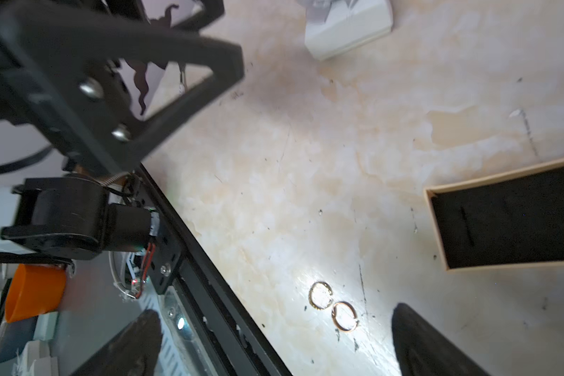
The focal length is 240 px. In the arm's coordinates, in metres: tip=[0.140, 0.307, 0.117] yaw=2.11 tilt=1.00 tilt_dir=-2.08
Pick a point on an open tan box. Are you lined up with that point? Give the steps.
Open tan box: at (533, 216)
Going straight down, the gripper lands at: (368, 302)
Gap right in the image: about 0.097 m
Gap up in the image: about 0.045 m
Image right, in the arm's axes = (cos(yaw), sin(yaw)) = (cos(2.11), sin(2.11)) = (-0.513, 0.858)
Image up, in the arm's axes = (-sin(yaw), cos(yaw)) = (-0.858, -0.513)
Move = gap right * image right + gap up * image up = 0.097 * (-0.513, 0.858) + 0.045 * (-0.858, -0.513) = (-0.088, 0.060) m
Target = tip + move = (0.140, 0.307) + (-0.088, 0.060) = (0.052, 0.367) m
Distance to move = sqrt((-0.088)^2 + 0.060^2) = 0.107 m
Lined up (within 0.02 m)? 0.107 >= 0.02, so no
